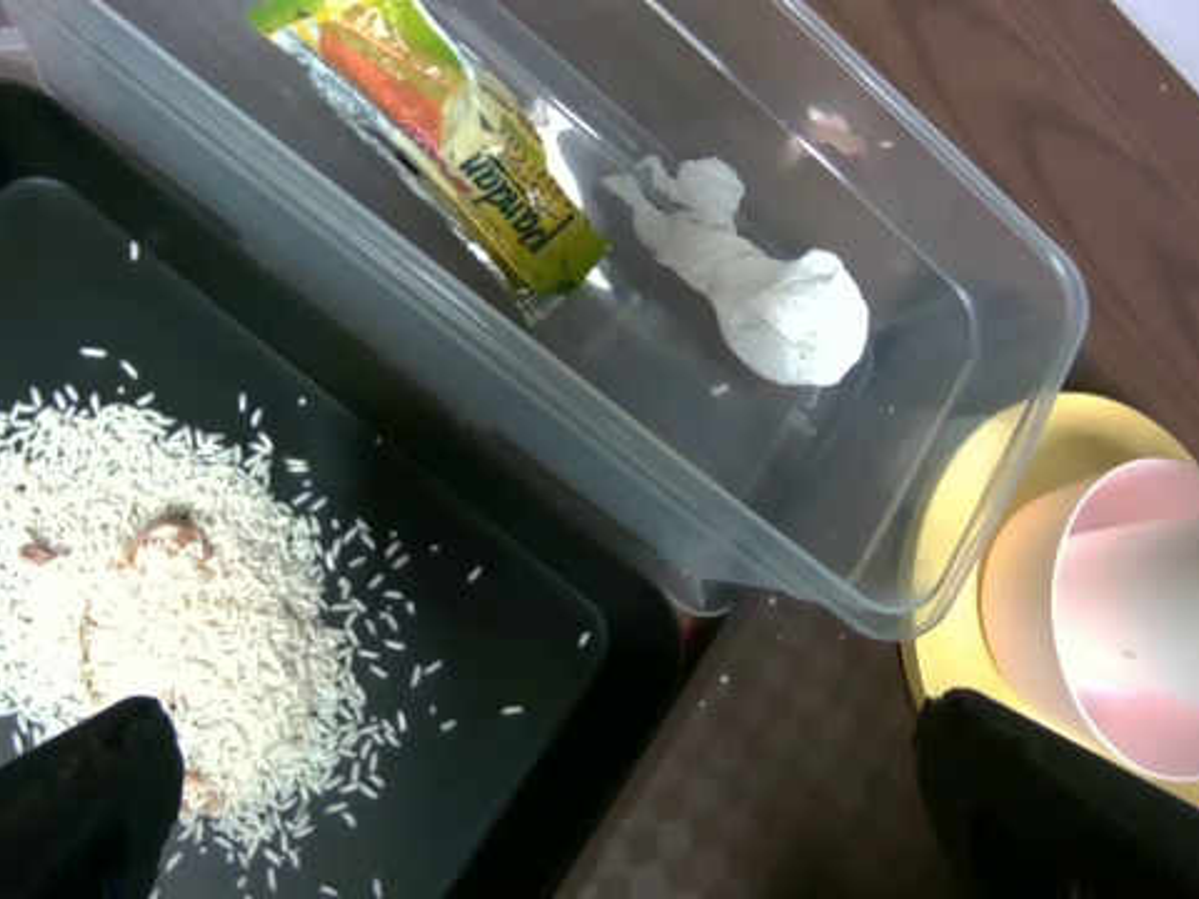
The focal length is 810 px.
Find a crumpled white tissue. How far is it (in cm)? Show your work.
Position in the image: (763, 285)
Edge pixels: (676, 173), (843, 375)
Span in pixels = sqrt((843 - 676)**2 + (375 - 173)**2) = 262 px
Physical span ~ 9.2 cm
Distance = focal length * physical span / span in pixels = 810 * 9.2 / 262 = 28.4 cm
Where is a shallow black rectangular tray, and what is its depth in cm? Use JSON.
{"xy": [485, 623], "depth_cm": 28.0}
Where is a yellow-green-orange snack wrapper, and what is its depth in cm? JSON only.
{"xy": [463, 163], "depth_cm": 27.9}
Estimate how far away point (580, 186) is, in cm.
29.6
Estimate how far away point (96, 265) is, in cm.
25.7
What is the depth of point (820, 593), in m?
0.209
